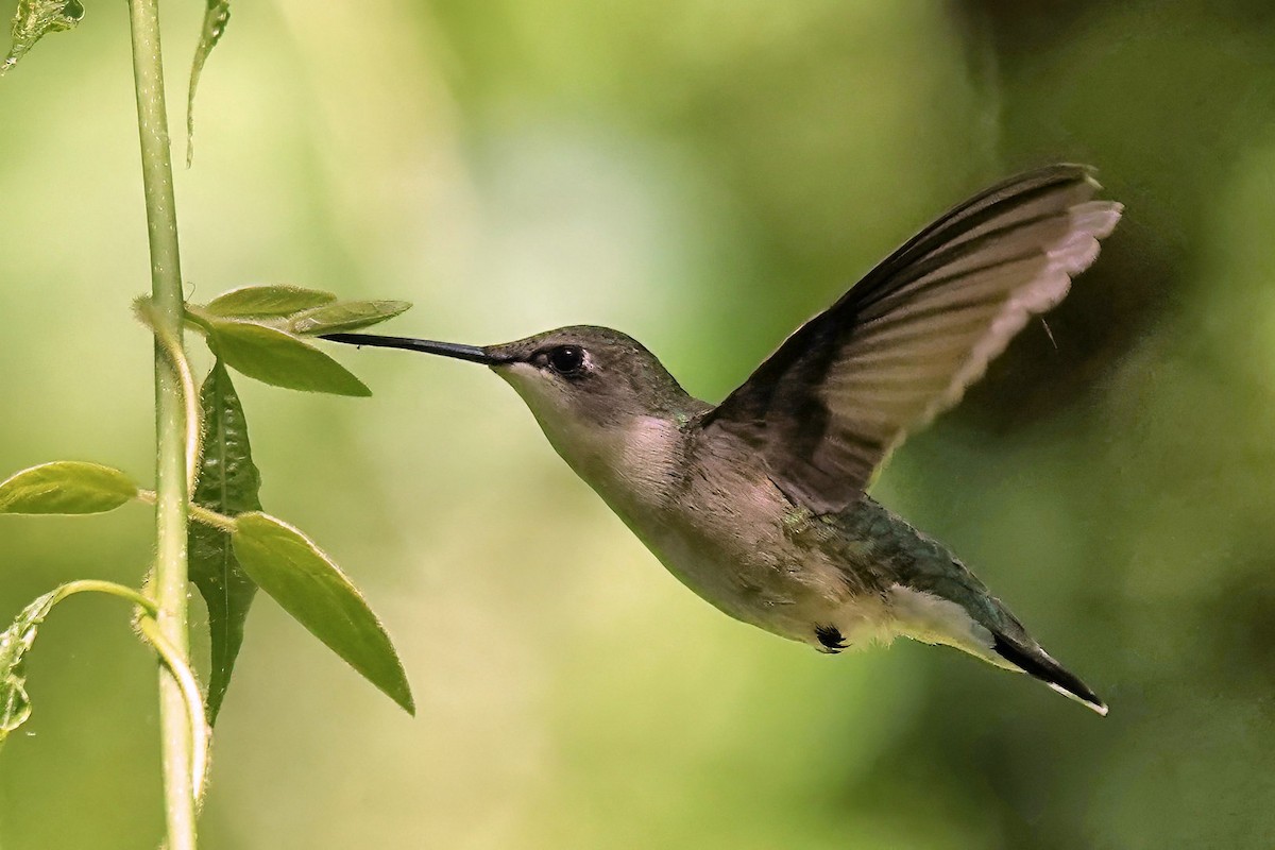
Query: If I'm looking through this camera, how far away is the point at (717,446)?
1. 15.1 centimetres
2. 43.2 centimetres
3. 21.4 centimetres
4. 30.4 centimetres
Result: 3
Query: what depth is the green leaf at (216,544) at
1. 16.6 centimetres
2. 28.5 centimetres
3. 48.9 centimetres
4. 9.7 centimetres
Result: 1
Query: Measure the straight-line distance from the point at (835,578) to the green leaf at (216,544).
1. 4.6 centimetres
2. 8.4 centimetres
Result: 2
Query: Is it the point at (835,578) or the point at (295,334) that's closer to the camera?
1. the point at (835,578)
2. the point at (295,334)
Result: 2
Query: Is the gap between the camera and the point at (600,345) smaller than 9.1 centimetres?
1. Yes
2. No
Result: 2
